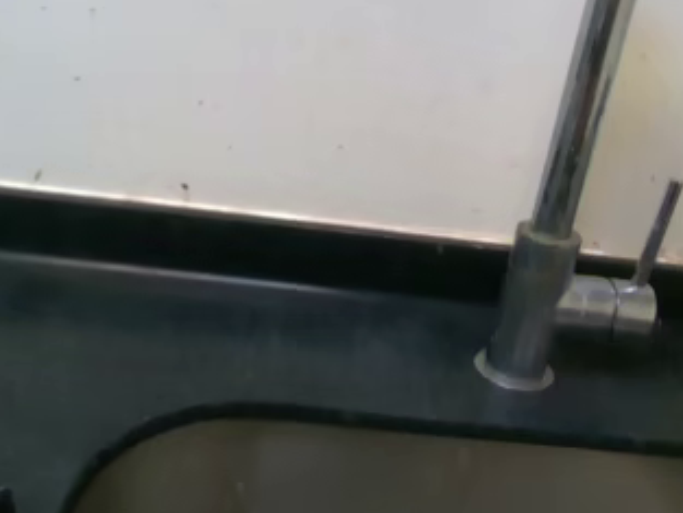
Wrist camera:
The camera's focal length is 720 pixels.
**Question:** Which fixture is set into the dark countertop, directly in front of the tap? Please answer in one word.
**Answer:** Sink

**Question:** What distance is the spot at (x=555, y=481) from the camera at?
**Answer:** about 335 mm

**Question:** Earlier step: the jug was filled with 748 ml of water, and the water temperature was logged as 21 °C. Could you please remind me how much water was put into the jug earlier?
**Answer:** The jug was filled with 748 ml of water.

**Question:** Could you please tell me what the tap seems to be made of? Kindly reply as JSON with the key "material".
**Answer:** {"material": "metal"}

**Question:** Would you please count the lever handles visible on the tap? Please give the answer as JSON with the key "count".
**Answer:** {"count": 1}

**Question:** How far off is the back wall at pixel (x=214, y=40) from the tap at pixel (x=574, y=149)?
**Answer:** about 216 mm

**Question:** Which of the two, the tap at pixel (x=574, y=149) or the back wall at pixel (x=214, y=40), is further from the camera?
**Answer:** the back wall

